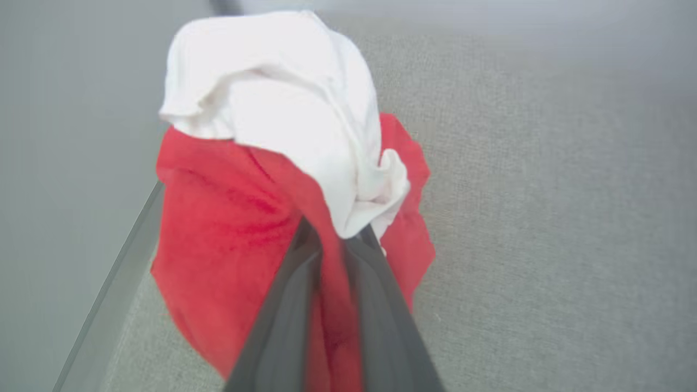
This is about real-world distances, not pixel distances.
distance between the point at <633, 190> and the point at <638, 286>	7.7 centimeters
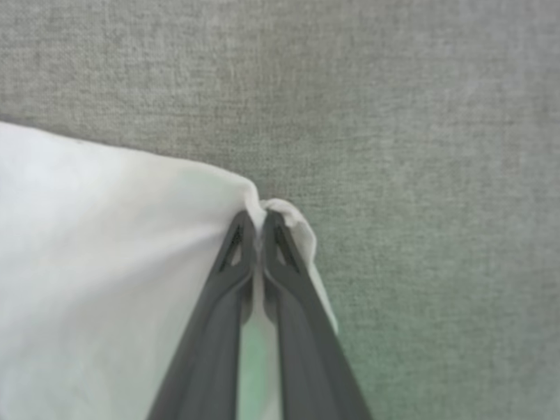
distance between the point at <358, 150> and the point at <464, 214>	3.4 centimeters
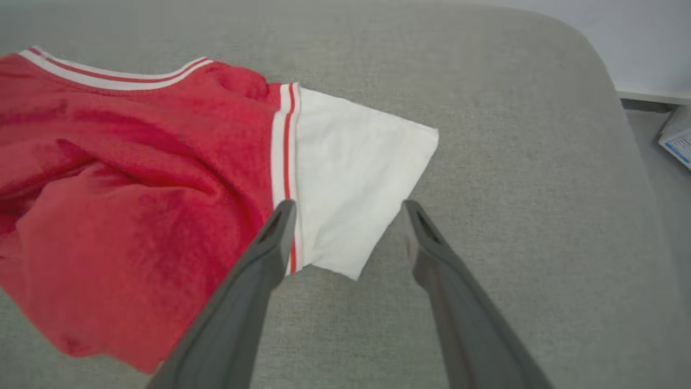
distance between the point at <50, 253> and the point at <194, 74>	15.5 centimeters
